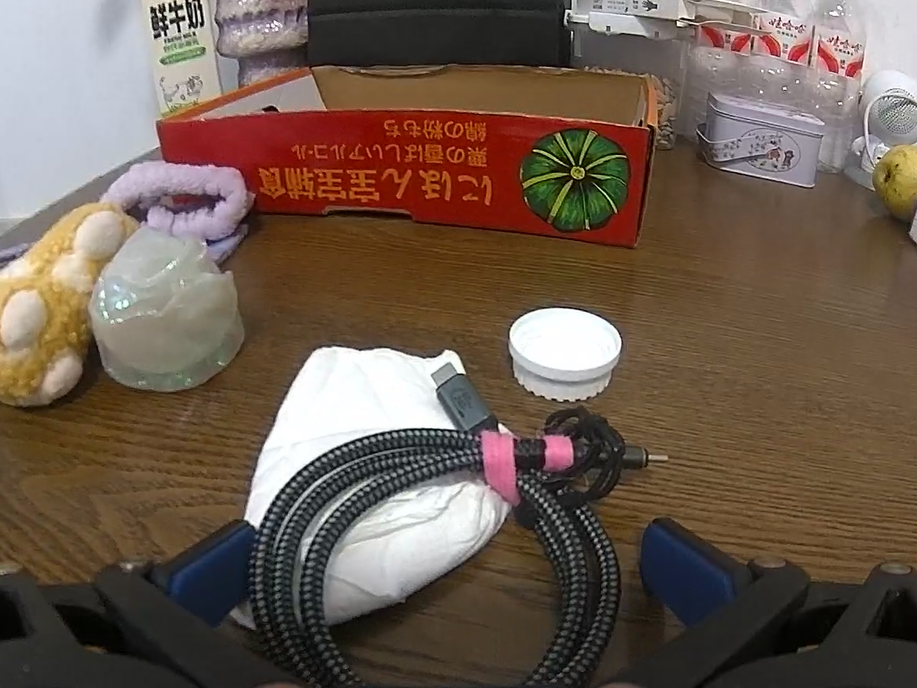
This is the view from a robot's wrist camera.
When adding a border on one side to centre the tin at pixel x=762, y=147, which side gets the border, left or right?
Right
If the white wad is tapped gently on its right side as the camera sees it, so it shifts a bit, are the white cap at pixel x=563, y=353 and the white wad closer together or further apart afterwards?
Further apart
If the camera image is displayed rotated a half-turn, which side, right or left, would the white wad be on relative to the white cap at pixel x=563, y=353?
Right
